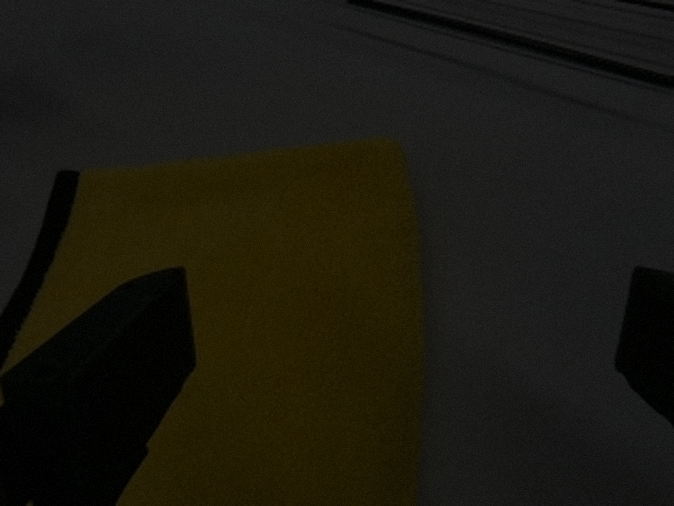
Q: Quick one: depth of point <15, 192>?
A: Roughly 24.7 cm
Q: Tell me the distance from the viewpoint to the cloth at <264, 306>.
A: Roughly 15.1 cm
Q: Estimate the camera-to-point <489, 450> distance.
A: Roughly 12.3 cm
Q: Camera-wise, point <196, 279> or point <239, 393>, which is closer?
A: Point <239, 393>
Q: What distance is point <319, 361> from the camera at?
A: Roughly 13.6 cm
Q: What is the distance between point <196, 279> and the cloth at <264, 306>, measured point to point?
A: Roughly 3.0 cm
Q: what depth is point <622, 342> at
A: Roughly 8.7 cm
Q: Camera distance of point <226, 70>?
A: Roughly 27.3 cm
